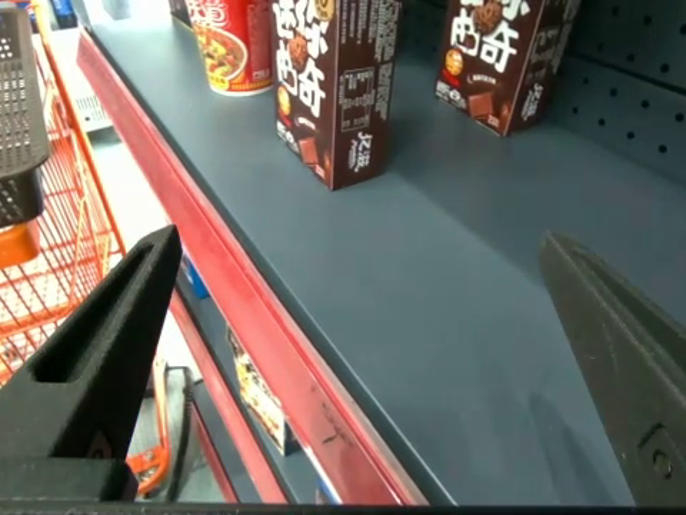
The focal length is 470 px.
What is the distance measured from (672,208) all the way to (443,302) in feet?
0.635

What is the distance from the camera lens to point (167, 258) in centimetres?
11.1

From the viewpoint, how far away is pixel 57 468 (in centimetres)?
6.0

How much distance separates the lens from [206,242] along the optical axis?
1.041 ft

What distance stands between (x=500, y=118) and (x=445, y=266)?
0.572 ft

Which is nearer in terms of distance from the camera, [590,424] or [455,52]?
[590,424]

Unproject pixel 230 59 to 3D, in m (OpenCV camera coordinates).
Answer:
(-0.102, -0.181, 0.424)

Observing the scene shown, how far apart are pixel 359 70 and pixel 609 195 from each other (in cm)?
20.2

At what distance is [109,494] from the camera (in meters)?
0.060

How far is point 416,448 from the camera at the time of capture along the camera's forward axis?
21.2cm

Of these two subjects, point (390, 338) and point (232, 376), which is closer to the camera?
point (390, 338)

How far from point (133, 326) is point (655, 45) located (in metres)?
0.395

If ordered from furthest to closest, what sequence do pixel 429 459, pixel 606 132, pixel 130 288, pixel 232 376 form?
1. pixel 232 376
2. pixel 606 132
3. pixel 429 459
4. pixel 130 288

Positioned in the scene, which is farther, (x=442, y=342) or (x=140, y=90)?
(x=140, y=90)

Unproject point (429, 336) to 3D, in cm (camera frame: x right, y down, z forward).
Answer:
(4.7, 4.3, 25.6)

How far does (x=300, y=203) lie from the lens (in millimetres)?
335

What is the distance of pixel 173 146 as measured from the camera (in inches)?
15.57

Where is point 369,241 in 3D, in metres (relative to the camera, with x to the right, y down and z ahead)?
(0.017, -0.011, 0.309)

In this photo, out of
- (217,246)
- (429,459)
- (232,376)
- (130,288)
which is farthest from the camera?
(232,376)

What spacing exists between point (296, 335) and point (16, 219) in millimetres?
400

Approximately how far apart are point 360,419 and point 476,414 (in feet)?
0.186

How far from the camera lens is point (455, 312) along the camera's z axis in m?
0.268

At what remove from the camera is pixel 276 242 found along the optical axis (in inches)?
12.05
